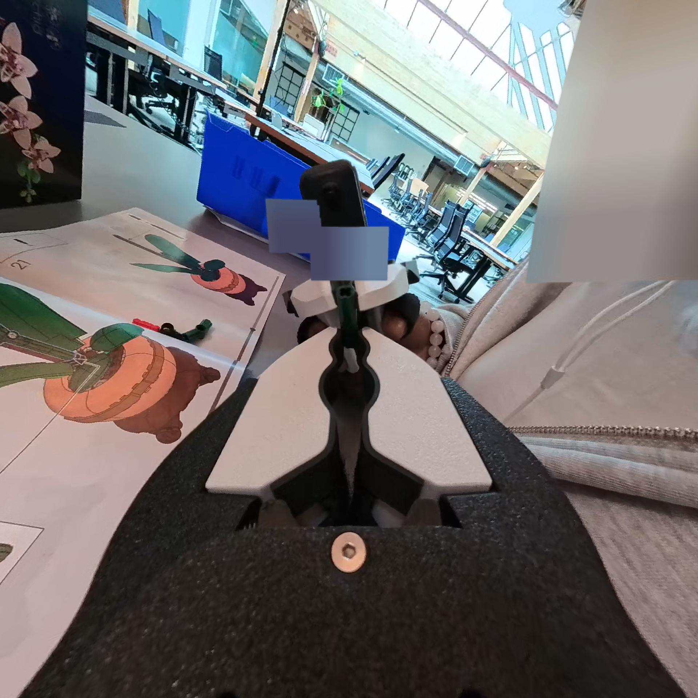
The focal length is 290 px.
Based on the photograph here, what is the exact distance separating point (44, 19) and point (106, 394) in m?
0.258

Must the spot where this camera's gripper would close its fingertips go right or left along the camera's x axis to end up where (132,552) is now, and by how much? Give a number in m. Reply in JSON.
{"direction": "left", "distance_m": 0.040}

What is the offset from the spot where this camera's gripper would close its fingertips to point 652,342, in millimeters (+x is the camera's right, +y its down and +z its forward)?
(157, 6, 8)

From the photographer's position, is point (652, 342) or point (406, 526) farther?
point (652, 342)

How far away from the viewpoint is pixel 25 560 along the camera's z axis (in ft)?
0.321

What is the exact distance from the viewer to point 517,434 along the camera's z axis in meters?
0.172

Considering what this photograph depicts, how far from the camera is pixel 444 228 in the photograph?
167.57 inches

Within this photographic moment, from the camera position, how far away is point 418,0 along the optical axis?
15.273ft

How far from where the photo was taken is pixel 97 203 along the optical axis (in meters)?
0.296

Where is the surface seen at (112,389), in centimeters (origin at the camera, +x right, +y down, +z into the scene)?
(-12.1, 2.1, 14.9)

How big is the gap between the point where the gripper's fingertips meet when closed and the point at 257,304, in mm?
178

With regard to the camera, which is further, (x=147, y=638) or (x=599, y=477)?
(x=599, y=477)

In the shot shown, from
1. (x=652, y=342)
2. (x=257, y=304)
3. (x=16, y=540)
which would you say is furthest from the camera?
(x=257, y=304)

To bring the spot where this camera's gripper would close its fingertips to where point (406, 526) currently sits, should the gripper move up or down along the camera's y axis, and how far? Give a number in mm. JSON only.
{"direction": "down", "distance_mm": 43}

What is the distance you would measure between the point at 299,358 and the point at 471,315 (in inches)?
8.85

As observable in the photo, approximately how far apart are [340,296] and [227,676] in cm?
9.8

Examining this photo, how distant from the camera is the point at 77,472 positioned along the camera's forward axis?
0.122 m

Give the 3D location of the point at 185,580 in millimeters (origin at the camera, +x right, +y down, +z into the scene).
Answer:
(-26, 37, 47)

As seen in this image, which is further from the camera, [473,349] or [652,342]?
[473,349]

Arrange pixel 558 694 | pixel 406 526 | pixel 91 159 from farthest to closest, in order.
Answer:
pixel 91 159 → pixel 406 526 → pixel 558 694

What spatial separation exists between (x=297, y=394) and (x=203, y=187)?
1.335 ft

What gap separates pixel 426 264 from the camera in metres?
4.613

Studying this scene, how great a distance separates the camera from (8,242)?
0.198 m

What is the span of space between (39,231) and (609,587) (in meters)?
0.354

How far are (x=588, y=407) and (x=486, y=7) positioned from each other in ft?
23.065

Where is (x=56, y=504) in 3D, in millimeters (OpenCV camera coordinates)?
(-112, 59, 112)

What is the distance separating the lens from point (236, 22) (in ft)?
16.209
